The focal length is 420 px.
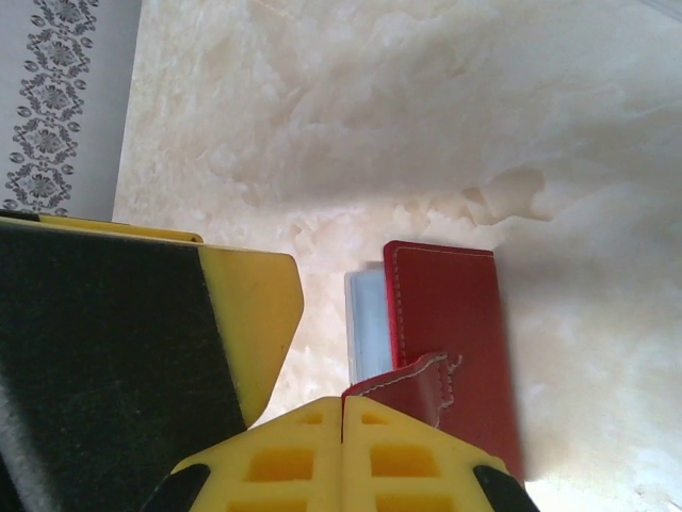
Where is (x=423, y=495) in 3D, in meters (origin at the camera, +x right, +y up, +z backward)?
(0.011, -0.033, -0.058)

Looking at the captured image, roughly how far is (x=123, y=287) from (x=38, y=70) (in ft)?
2.100

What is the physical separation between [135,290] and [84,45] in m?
0.670

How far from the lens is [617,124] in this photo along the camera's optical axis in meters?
0.173

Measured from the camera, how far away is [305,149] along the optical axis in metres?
0.304

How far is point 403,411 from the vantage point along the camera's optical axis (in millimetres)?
119

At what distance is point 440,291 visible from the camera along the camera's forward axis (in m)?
0.165

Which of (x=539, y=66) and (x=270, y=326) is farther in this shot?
(x=539, y=66)

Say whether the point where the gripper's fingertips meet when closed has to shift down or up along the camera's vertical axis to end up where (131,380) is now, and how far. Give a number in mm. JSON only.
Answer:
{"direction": "up", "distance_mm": 17}

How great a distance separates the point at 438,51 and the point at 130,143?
442 mm

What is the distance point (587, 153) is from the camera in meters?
0.180

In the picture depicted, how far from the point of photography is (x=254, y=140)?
348 mm

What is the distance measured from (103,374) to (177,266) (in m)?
0.019

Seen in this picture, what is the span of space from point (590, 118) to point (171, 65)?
45.4 cm

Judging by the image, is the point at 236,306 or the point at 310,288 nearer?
the point at 236,306

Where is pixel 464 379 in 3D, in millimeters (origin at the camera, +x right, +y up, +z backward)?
(48, -47, -165)

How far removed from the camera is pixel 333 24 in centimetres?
29.8

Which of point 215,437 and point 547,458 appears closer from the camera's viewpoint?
point 215,437

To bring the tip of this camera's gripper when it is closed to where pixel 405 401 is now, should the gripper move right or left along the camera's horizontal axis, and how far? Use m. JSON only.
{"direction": "right", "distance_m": 0.018}

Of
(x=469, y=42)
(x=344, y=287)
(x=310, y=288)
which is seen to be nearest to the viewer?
(x=469, y=42)

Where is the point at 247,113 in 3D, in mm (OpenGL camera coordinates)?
(-80, 126, -360)

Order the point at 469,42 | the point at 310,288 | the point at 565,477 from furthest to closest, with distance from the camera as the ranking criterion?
the point at 310,288 > the point at 469,42 > the point at 565,477

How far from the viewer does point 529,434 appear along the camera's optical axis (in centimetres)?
18.4

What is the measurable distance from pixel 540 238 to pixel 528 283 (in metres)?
0.021

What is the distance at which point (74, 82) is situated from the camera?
56.2 centimetres

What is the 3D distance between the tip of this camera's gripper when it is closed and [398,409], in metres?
0.029

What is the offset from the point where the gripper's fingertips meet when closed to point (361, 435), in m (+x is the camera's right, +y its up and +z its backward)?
(0.003, 0.005, 0.021)
